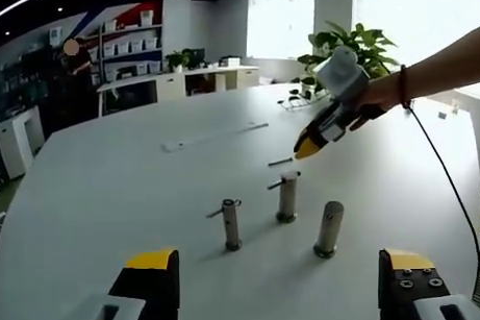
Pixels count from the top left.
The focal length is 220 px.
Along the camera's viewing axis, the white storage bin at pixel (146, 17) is 153 inches out.
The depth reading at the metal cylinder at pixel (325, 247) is 9 inches.
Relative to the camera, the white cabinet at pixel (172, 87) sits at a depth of 106 inches.
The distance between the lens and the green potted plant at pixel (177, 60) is 119 inches.
